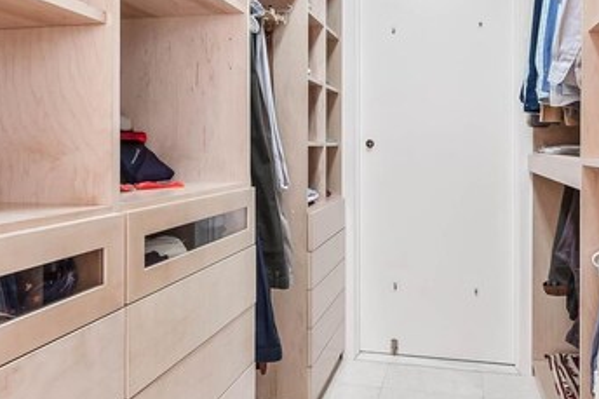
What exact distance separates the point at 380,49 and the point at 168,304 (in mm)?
2333

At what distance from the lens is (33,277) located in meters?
0.78

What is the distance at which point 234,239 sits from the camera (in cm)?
143

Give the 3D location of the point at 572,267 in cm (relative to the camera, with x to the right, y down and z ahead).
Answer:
(108, 27, 252)

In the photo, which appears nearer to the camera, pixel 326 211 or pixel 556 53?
pixel 556 53

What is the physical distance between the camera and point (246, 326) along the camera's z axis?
153 cm

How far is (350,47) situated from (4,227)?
2.55 metres

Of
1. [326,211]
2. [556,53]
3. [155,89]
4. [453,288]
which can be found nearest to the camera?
[155,89]

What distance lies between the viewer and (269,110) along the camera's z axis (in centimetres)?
187

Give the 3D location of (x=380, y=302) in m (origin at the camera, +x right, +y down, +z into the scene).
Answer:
(0.41, 0.53, 3.25)

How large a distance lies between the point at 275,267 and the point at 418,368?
146cm

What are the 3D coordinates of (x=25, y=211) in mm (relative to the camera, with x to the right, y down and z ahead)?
(-393, 17, 862)

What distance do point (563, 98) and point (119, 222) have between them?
1.72 m

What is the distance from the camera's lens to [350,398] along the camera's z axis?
271 centimetres

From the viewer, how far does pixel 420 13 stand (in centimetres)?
309

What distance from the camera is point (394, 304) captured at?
324 cm

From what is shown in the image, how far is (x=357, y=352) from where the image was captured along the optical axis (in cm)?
324

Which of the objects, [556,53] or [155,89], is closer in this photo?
[155,89]

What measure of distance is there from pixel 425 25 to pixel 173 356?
243 centimetres

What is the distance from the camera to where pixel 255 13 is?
1.92 meters

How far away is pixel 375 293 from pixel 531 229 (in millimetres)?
835

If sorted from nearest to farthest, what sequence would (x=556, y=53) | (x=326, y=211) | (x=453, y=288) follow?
(x=556, y=53)
(x=326, y=211)
(x=453, y=288)
